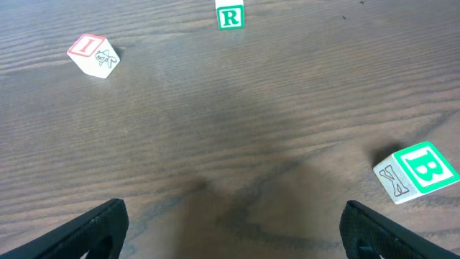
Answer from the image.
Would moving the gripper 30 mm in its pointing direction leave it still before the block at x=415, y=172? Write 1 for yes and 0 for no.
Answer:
1
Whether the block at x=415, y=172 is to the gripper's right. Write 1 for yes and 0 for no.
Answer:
1
